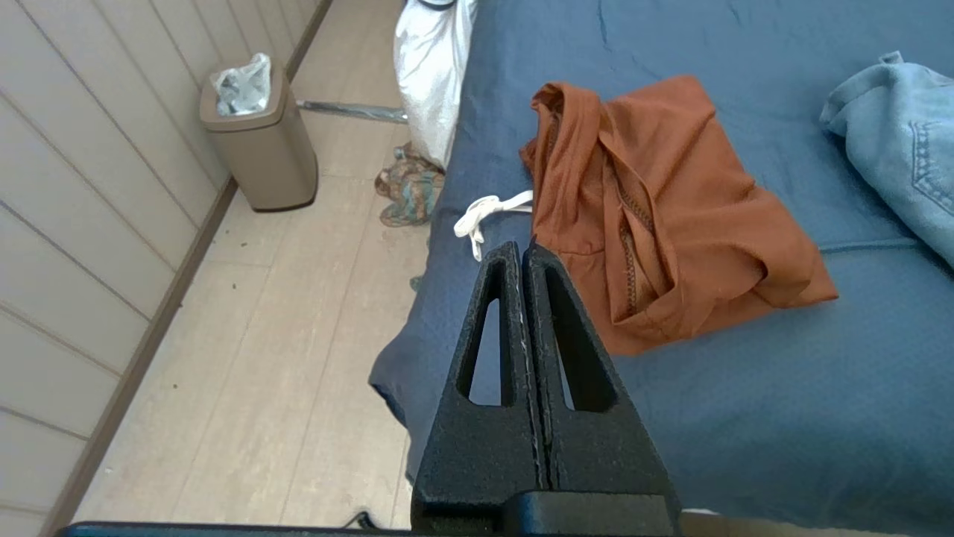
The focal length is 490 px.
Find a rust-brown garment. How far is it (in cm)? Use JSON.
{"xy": [687, 252], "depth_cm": 38.8}
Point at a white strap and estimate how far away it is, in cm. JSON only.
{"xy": [488, 206], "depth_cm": 49.3}
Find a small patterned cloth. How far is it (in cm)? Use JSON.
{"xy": [408, 181], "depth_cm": 125.8}
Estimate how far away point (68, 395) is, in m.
0.917
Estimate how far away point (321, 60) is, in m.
1.561
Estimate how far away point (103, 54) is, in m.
0.869
